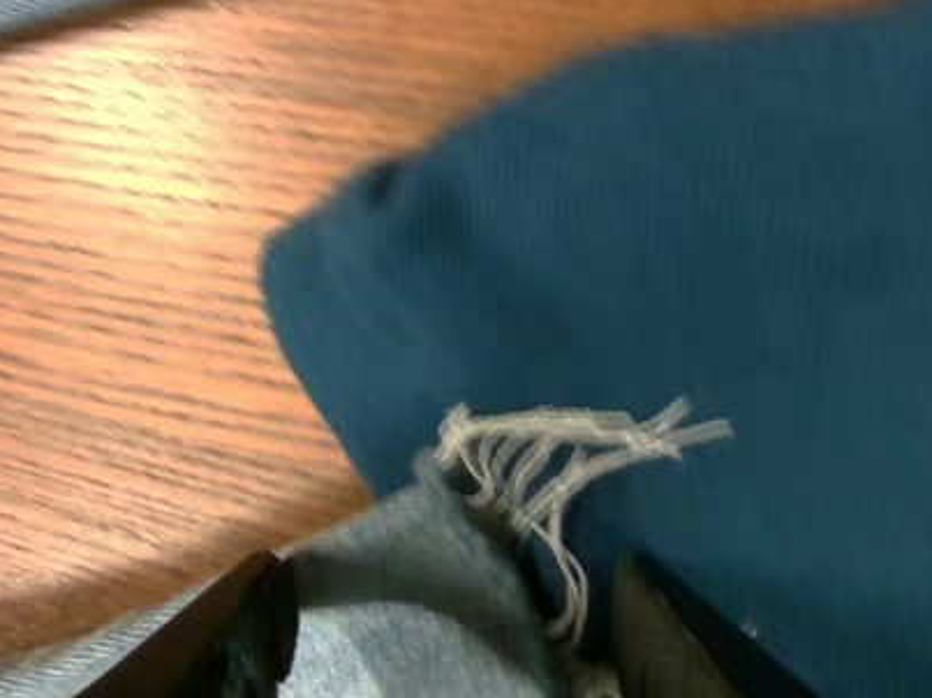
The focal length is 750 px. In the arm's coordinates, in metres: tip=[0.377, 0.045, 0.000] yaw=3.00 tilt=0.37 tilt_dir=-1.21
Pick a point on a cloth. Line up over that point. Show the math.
Cloth: at (826, 223)
Where the gripper would land: (459, 573)
Gap right in the image ~ 0.044 m
Gap up in the image ~ 0.046 m
Image right, in the arm's axes = (cos(yaw), sin(yaw)) = (cos(3.00), sin(3.00)) = (-0.990, 0.141)
Image up, in the arm's axes = (-sin(yaw), cos(yaw)) = (-0.141, -0.990)
Move = gap right * image right + gap up * image up = 0.044 * (-0.990, 0.141) + 0.046 * (-0.141, -0.990) = (-0.050, -0.039) m
Goal = tip + move = (0.377, 0.045) + (-0.050, -0.039) = (0.327, 0.006) m
Length of the move = sqrt((-0.050)**2 + (-0.039)**2) = 0.063 m
Lined up before the move (within 0.02 m)? 0.063 >= 0.02, so no
